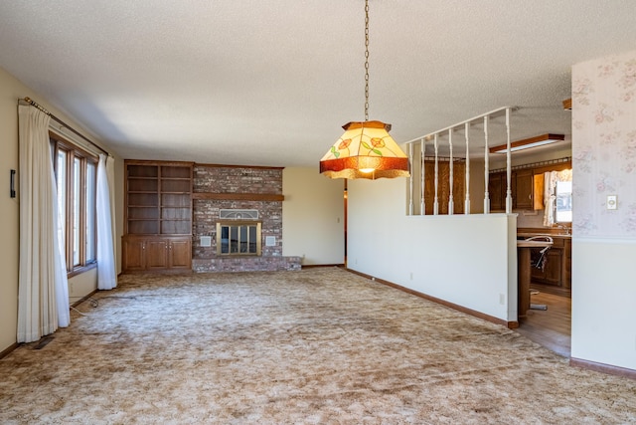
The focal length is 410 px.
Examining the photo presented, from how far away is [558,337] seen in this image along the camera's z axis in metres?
4.06

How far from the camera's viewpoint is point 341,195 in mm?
10328

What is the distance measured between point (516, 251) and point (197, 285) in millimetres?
5189

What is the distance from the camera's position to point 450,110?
482cm

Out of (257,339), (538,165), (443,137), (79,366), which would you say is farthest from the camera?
(538,165)

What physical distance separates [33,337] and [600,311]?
195 inches

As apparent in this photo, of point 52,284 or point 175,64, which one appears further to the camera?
point 52,284

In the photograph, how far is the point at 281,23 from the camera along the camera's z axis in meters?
2.63

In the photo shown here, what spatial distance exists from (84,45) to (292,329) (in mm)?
3129

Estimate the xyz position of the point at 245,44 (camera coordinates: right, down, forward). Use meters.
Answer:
(-0.52, -1.21, 2.94)

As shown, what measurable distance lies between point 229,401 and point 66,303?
2.79 meters

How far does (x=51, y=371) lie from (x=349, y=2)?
3371 millimetres

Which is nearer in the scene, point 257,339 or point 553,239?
point 257,339

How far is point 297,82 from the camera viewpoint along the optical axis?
12.3 ft

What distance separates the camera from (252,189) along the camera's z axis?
9.78 metres

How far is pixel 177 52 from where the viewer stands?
3.08 meters

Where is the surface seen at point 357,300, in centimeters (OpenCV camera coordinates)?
(57, 127, 594)

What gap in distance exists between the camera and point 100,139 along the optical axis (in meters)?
6.55

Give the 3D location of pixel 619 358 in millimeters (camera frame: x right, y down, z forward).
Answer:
(2305, 1116, 3119)

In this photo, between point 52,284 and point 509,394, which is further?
point 52,284

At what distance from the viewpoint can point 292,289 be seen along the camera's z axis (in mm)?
6875

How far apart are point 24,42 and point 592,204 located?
14.6 ft

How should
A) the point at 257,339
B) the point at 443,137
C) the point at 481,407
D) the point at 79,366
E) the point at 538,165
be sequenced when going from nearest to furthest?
the point at 481,407, the point at 79,366, the point at 257,339, the point at 443,137, the point at 538,165
